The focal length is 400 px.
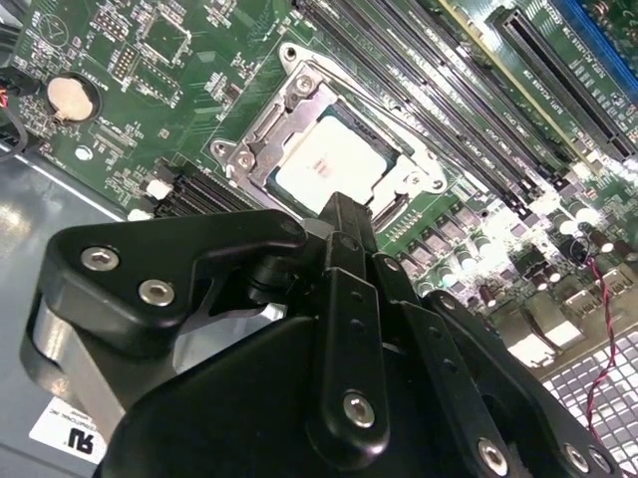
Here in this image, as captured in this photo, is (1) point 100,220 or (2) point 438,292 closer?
(2) point 438,292

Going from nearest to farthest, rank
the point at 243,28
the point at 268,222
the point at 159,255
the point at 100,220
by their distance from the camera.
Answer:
1. the point at 159,255
2. the point at 268,222
3. the point at 243,28
4. the point at 100,220

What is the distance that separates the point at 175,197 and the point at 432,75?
0.445ft

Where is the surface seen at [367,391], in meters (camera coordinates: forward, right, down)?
(0.069, 0.009, 0.027)

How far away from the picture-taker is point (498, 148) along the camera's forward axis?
7.49 inches

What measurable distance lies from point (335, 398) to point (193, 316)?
1.79 inches

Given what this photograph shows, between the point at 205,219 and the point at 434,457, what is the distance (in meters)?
0.072

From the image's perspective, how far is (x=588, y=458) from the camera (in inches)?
3.20

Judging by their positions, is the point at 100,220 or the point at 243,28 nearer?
the point at 243,28

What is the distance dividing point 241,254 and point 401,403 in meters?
0.050

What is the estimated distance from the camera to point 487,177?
0.197 meters

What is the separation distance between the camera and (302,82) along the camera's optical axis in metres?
0.175

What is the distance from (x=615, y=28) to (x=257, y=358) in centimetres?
19.1

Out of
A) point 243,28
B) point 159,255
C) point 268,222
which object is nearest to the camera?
point 159,255

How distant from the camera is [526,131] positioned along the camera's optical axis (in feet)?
0.610

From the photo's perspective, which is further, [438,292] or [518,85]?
[518,85]

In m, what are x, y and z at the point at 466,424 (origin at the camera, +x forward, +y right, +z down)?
(0.071, 0.027, 0.034)

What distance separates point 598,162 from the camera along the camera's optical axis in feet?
0.635

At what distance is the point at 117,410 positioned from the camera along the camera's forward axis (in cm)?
6.4

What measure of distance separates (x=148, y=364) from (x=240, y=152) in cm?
13.7

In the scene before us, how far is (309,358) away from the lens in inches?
3.12

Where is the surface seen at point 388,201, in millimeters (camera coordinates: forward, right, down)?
(202, 36, -18)

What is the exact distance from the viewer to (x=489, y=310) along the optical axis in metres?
0.244
